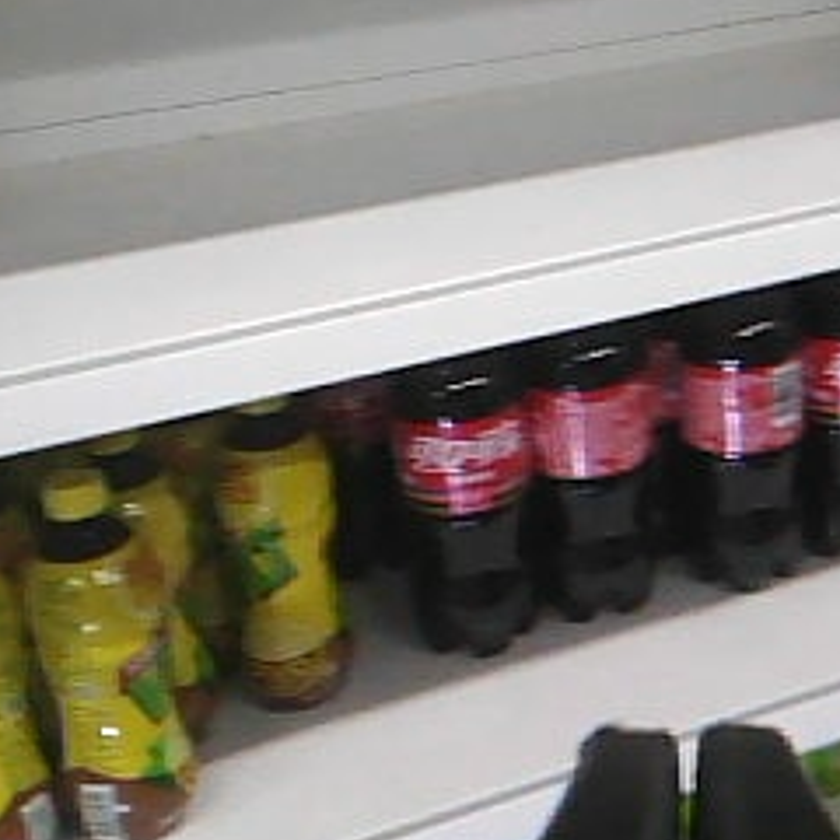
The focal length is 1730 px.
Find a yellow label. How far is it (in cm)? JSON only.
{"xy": [274, 495], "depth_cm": 94.5}
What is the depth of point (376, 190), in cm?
93.7
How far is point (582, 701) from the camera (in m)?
1.00
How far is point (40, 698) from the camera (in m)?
0.87
